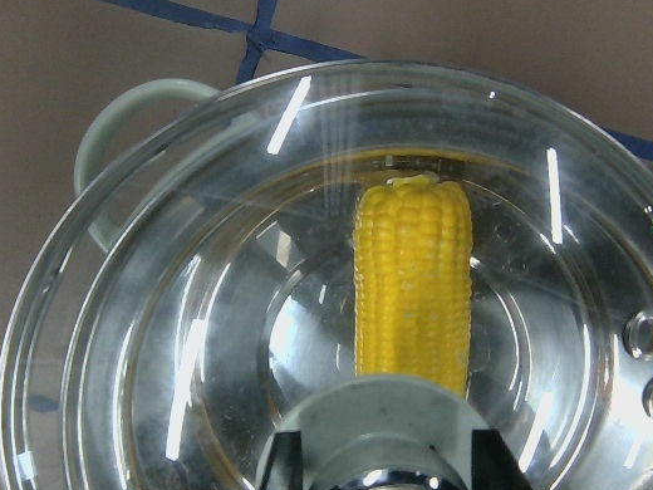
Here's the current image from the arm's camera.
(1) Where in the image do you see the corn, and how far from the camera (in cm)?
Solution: (415, 265), 23 centimeters
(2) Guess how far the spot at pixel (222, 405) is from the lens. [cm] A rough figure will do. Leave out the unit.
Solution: 28
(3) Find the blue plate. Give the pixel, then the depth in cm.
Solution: Blue plate not visible
